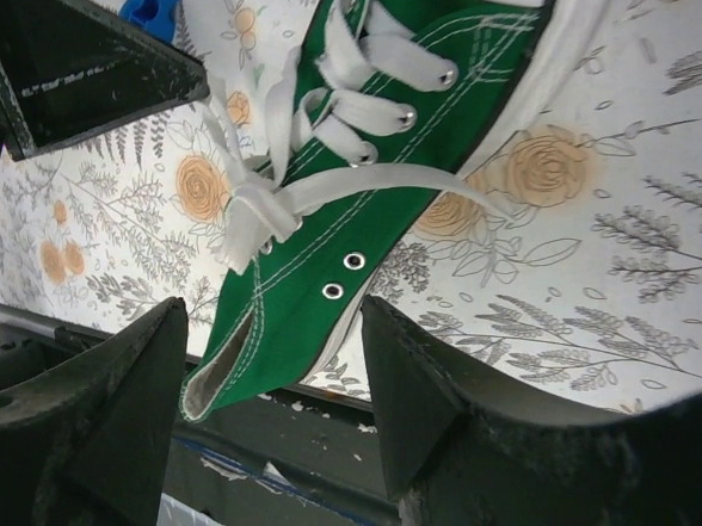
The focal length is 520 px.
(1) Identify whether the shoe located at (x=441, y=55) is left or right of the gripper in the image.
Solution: right
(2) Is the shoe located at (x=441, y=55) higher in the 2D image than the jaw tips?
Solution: Yes.
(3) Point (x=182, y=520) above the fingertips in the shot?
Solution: No.
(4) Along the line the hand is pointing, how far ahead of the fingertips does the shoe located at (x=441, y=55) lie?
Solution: 61mm in the pointing direction.
